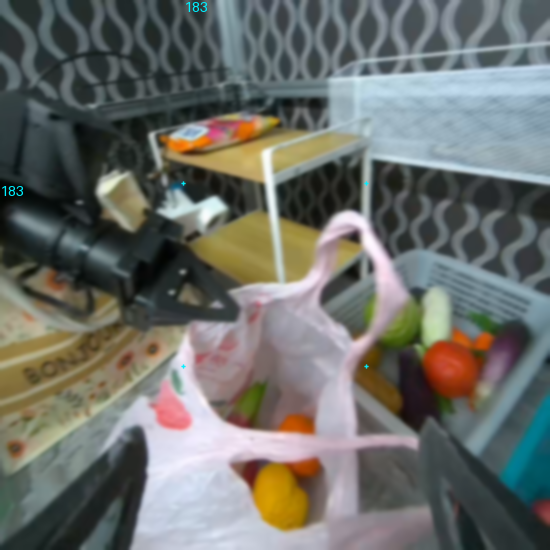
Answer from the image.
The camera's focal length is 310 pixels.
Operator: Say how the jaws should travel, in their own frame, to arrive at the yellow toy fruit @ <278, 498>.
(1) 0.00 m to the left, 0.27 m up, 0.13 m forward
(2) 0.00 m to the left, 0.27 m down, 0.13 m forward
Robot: (2)
